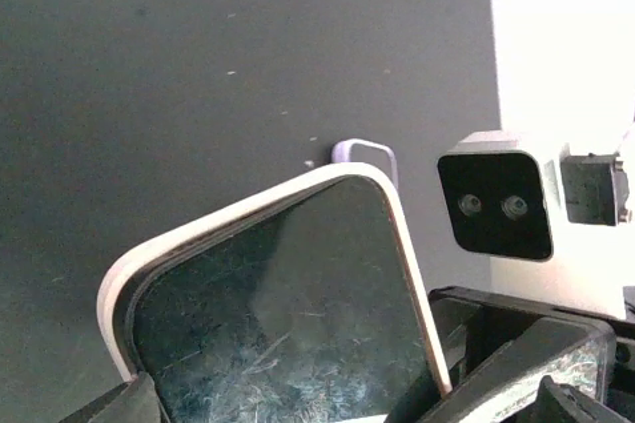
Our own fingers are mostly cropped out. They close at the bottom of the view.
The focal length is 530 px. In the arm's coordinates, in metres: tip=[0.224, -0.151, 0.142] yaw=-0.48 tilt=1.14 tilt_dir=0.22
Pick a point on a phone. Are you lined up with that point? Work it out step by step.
Phone: at (274, 318)
Spot straight below the gripper: (237, 399)
Error right in the picture ≈ 0.006 m
Error up in the picture ≈ 0.018 m
Picture right, in the arm's axes = (cos(yaw), sin(yaw)) = (cos(-0.48), sin(-0.48)) = (0.887, -0.462)
Picture up, in the arm's axes = (-sin(yaw), cos(yaw)) = (0.462, 0.887)
Move = error right × picture right + error up × picture up = 0.006 × (0.887, -0.462) + 0.018 × (0.462, 0.887) = (0.014, 0.013) m
Goal = tip + move = (0.224, -0.151) + (0.014, 0.013) = (0.238, -0.138) m
Distance to move = √(0.014² + 0.013²) = 0.019 m
Lined up (within 0.02 m)? 0.019 < 0.02, so yes
